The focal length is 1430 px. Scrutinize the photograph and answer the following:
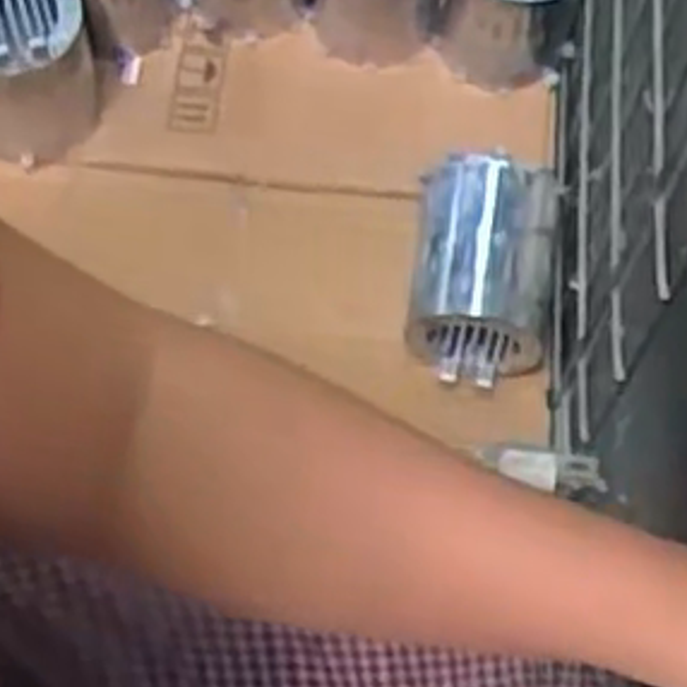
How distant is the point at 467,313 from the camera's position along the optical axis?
2.857 feet

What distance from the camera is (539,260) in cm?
92.1

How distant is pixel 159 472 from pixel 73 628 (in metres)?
0.150

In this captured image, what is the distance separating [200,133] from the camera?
101.1cm

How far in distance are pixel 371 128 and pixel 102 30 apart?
0.198 metres

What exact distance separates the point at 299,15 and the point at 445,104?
123mm

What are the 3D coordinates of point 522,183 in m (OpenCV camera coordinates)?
(0.111, -0.099, 0.887)

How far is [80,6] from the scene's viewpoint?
35.97 inches

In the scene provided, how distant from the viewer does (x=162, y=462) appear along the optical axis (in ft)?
1.436

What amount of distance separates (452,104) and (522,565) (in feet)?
2.083

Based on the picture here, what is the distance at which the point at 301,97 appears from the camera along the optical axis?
3.371 feet

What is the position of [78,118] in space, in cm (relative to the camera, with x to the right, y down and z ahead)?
(-18.3, -15.5, 99.2)

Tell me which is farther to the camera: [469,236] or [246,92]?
[246,92]

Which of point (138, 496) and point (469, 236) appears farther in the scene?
point (469, 236)

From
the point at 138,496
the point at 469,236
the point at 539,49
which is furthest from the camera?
the point at 539,49

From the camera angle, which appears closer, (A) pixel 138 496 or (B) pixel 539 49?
(A) pixel 138 496

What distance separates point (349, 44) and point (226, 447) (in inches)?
25.36

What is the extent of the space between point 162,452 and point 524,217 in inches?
19.71

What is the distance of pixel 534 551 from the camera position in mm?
440

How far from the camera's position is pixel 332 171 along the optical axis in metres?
1.002

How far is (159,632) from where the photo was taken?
1.914ft

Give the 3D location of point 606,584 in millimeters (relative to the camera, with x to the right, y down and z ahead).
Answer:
(81, 74, 438)

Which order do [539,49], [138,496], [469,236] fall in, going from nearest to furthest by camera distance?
[138,496] → [469,236] → [539,49]
